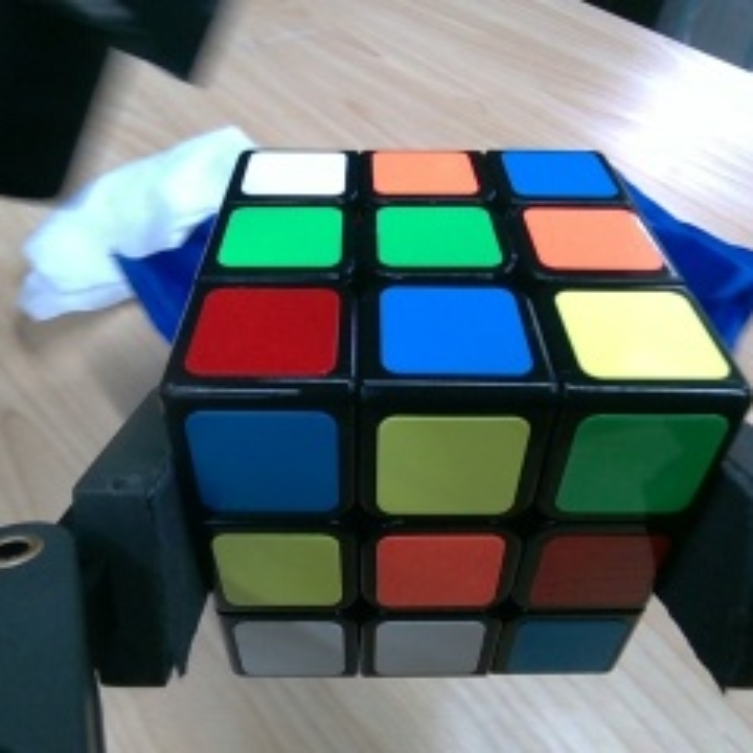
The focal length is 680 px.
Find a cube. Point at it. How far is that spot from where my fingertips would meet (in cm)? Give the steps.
Where the fingertips would meet: at (418, 428), depth: about 11.2 cm
Cube: at (440, 362), depth: about 6.8 cm
Forward = object depth - fingertip depth = 6.8 - 11.2 = -4.4 cm
Right of the fingertips: about -0.1 cm
Down from the fingertips: about -1.0 cm
Distance = sqrt(forward^2 + right^2 + down^2) = sqrt((-4.4)^2 + (-0.1)^2 + (-1.0)^2) = 4.5 cm
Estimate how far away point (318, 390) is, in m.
0.066
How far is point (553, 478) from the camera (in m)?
0.074
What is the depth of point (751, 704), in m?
0.171
